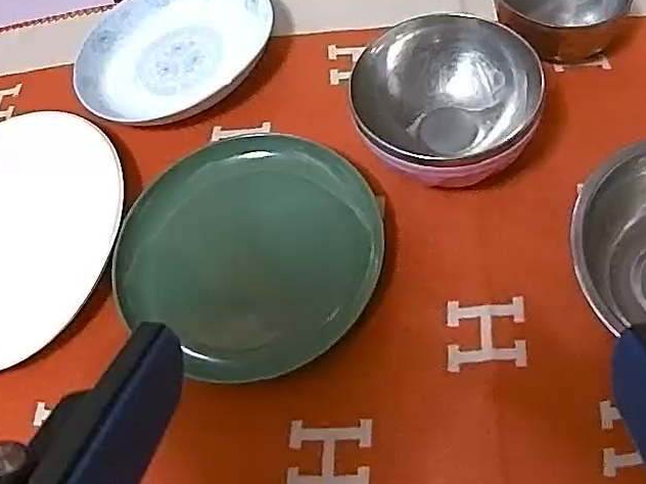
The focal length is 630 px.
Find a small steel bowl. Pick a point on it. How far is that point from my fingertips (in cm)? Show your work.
Where the fingertips would meet: pixel (402, 330), depth ≈ 12.9 cm
Small steel bowl: pixel (448, 89), depth ≈ 41.1 cm
Ahead = object depth − fingertip depth = 41.1 − 12.9 = 28.2 cm
Right of the fingertips ≈ 3.2 cm
Down from the fingertips ≈ -8.2 cm
Distance = √(ahead² + right² + down²) = √(28.2² + 3.2² + (-8.2)²) = 29.5 cm
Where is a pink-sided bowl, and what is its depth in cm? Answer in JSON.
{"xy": [443, 177], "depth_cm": 36.4}
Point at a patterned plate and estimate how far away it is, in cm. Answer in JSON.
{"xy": [176, 48], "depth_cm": 50.9}
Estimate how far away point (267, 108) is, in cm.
46.9
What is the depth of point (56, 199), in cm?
42.4
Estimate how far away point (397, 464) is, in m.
0.307
